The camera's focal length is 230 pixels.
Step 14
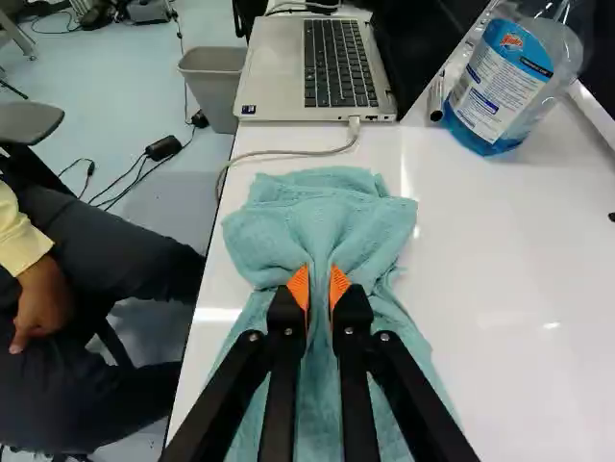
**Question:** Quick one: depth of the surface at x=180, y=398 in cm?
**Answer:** 16.8cm

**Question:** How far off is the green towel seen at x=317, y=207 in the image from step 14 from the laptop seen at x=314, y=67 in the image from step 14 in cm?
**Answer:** 27.5cm

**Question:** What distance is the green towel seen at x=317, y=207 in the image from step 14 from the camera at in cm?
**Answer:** 22.7cm

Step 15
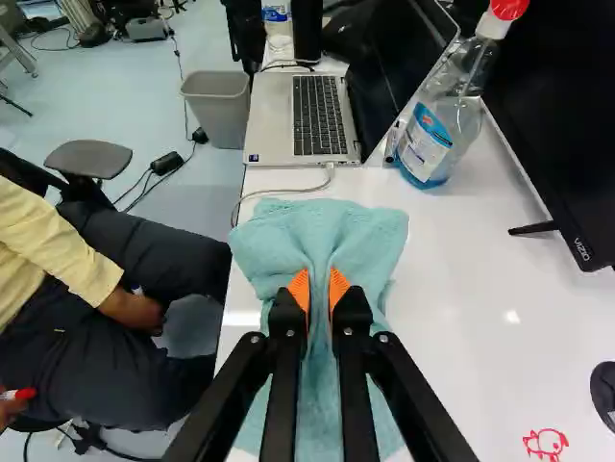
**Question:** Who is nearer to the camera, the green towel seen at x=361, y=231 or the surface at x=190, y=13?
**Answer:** the green towel seen at x=361, y=231

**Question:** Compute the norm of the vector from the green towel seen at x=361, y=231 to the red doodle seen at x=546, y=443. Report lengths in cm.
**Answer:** 31.7cm

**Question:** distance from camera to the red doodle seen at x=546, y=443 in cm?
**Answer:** 24.0cm

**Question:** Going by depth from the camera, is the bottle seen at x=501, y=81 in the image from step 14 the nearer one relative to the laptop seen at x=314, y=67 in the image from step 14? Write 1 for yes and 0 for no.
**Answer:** 1

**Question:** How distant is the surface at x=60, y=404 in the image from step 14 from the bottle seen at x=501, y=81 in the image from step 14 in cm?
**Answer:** 71.6cm

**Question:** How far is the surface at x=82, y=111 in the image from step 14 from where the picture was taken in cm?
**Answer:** 155.9cm

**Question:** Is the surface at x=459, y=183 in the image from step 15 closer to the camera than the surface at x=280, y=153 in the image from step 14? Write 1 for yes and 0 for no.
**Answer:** 0

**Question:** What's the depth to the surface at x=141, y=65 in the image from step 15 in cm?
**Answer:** 209.0cm

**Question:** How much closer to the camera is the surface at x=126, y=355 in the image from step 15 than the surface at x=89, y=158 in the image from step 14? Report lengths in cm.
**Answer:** 89.7cm

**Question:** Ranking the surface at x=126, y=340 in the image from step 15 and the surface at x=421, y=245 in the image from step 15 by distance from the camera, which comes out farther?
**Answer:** the surface at x=126, y=340 in the image from step 15

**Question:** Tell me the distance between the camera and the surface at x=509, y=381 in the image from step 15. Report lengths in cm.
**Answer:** 27.0cm

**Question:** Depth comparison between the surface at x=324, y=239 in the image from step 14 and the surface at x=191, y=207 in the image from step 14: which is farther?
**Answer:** the surface at x=191, y=207 in the image from step 14

